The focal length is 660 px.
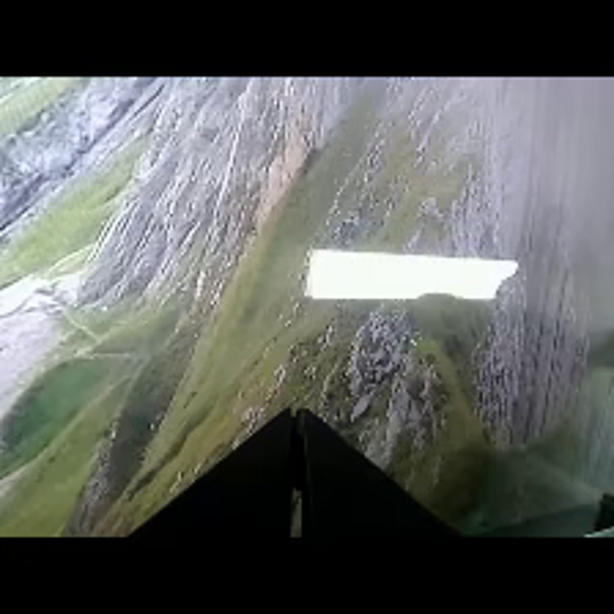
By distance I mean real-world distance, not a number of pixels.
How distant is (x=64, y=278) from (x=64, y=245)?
0.015m

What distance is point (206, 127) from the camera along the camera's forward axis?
0.321 m

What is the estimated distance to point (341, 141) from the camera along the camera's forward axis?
0.353 meters

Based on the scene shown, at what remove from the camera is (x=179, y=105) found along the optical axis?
312 mm

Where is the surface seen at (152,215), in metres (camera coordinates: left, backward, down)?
(0.065, -0.317, -0.049)

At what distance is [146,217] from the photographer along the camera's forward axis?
31.7cm

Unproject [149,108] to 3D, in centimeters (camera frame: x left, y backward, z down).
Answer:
(6.4, -30.6, -9.7)

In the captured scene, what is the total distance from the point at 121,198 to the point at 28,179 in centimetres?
4.2

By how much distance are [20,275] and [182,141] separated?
98 mm

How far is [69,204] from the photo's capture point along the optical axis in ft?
0.984

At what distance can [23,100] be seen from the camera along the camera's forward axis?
0.280m

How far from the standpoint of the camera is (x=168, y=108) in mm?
310

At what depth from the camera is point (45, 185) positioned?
0.293 metres

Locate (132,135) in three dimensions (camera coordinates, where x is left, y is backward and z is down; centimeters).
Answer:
(7.1, -30.6, -8.4)

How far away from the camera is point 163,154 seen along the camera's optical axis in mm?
314

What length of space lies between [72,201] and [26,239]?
27 mm

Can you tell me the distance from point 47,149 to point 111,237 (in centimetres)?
4.7
